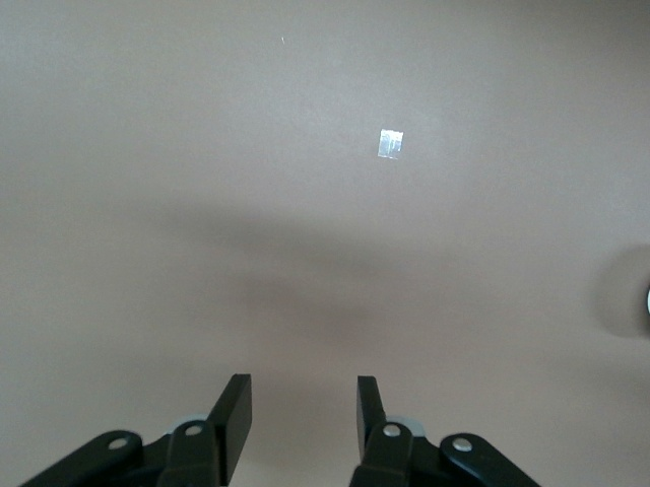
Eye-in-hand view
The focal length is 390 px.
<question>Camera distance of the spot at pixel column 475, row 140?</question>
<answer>44.0 centimeters</answer>
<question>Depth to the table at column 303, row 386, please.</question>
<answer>50.7 centimeters</answer>
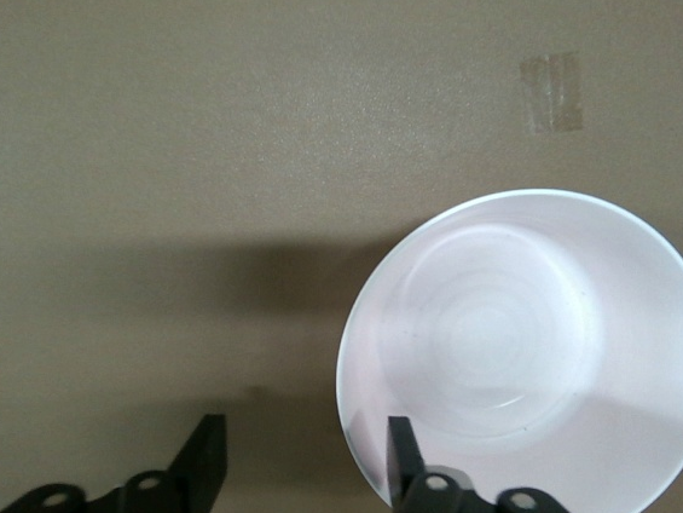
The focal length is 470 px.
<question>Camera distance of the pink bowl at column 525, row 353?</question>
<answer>18.8 centimeters</answer>
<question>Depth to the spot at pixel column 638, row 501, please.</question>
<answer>15.6 centimeters</answer>
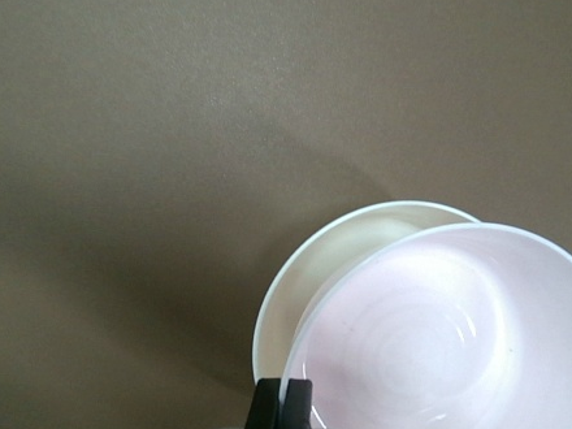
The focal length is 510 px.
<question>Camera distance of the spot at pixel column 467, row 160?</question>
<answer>23.5 centimeters</answer>
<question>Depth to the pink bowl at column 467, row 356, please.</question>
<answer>19.3 centimeters</answer>
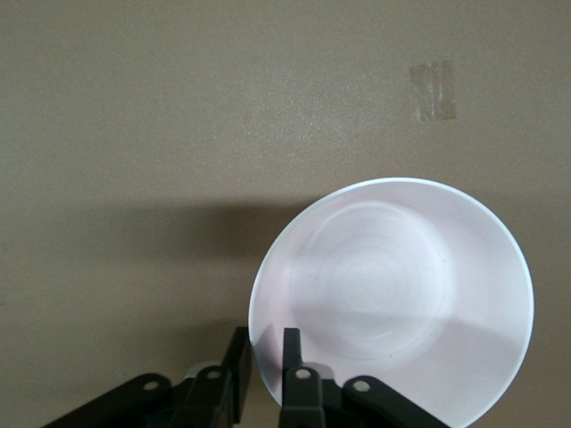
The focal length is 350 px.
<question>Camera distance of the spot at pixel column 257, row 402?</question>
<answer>19.4 centimeters</answer>
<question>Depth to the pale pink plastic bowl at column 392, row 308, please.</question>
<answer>17.6 centimeters</answer>
